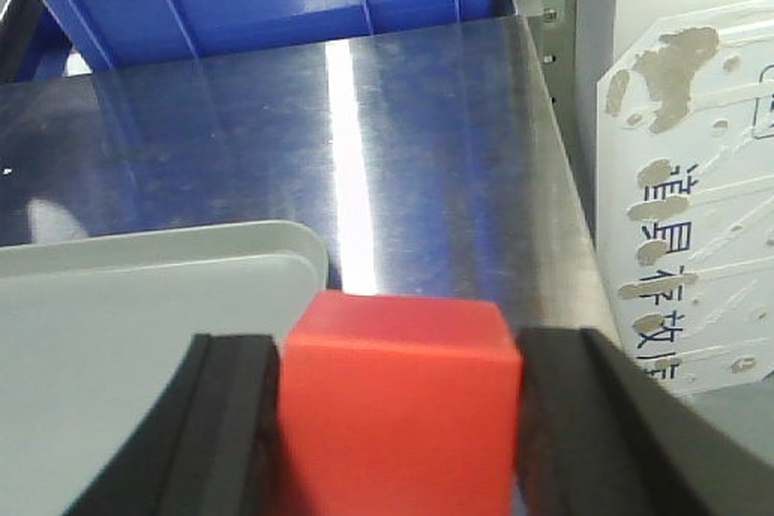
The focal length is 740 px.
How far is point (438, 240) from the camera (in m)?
0.382
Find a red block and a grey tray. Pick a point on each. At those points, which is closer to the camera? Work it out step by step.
Red block: at (399, 393), depth ≈ 10.2 cm
Grey tray: at (50, 347), depth ≈ 36.1 cm
Comparison: 10.2 < 36.1
Closer to the camera: red block
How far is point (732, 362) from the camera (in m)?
1.152
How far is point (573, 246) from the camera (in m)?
0.366
